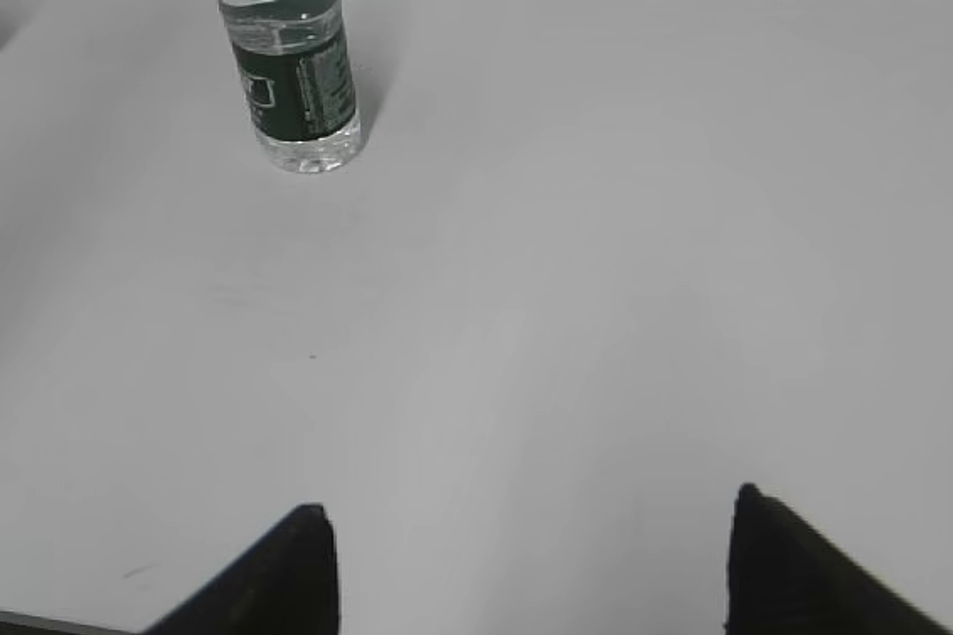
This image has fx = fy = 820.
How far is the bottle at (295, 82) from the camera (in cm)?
41.0
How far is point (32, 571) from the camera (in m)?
0.342
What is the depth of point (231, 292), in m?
0.427
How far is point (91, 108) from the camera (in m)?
0.493
